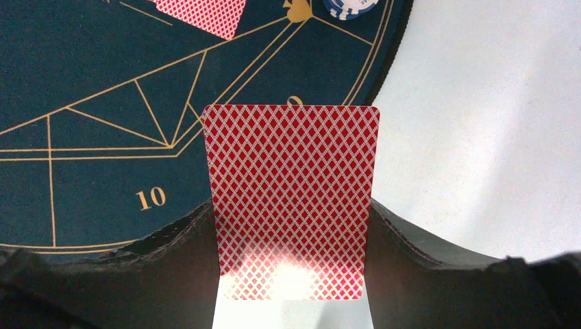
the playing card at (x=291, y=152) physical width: 61 millimetres
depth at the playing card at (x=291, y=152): 109 millimetres
